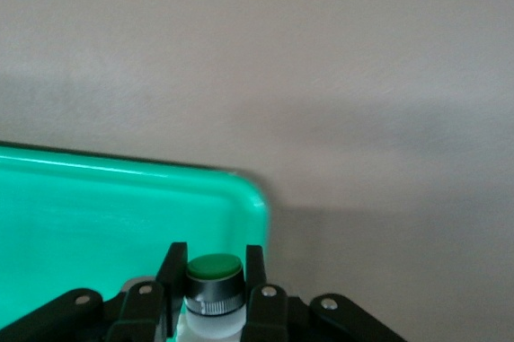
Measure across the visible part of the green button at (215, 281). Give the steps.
Real size ≈ 2.5 cm
Edges: (215, 254), (215, 316)
Apparent size = 316 − 254 = 62 px
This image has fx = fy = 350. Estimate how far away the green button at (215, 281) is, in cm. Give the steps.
Distance from the camera = focal length × real size / apparent size = 350 × 2.5 / 62 = 14.1 cm
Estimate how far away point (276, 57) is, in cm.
22.9
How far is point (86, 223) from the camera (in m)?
0.25
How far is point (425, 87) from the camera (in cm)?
22.8
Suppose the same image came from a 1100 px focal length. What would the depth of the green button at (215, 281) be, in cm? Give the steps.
Distance from the camera = focal length × real size / apparent size = 1100 × 2.5 / 62 = 44.4 cm
